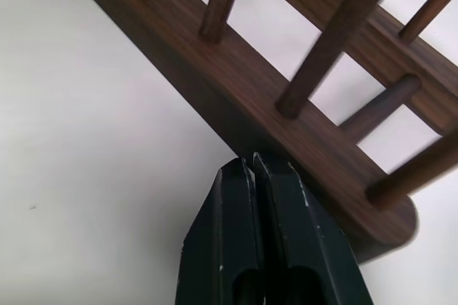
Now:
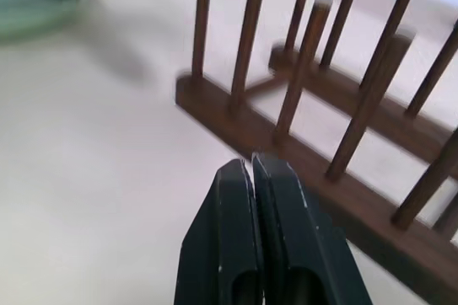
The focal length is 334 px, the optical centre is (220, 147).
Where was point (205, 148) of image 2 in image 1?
[44, 1]
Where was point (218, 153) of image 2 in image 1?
[64, 11]
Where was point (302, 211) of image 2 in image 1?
on the gripper
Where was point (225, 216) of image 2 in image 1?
on the gripper
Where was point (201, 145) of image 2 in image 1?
out of view
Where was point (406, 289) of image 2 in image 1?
hidden
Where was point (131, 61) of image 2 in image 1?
out of view
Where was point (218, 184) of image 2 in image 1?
on the gripper
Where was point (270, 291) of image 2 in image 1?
on the gripper
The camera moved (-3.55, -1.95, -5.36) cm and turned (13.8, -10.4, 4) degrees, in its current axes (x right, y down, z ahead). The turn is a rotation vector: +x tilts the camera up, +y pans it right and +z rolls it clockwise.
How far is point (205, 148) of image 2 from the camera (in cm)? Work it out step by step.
In image 1: (44, 1)
Lens distortion: small
With the camera's turn undone = (44, 1) rotated by (-13.8, 10.4, -4) degrees = (118, 105)
Parallax in x = 118 - 205 = -87 px
Pixels from centre = 118 - 220 = -102 px
Depth = (focal length * move right - pixels from centre * move ahead) / parallax = (334 * (-3.55) - (-102) * (-5.36)) / (-87) = (-1185.7 - 546.72) / (-87) = -1732.42 / (-87) = 19.9 cm
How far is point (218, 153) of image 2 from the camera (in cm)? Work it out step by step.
In image 1: (64, 11)
Lens distortion: small
With the camera's turn undone = (64, 11) rotated by (-13.8, 10.4, -4) degrees = (134, 111)
Parallax in x = 134 - 218 = -84 px
Pixels from centre = 134 - 220 = -86 px
Depth = (focal length * move right - pixels from centre * move ahead) / parallax = (334 * (-3.55) - (-86) * (-5.36)) / (-84) = (-1185.7 - 460.96) / (-84) = -1646.66 / (-84) = 19.6 cm
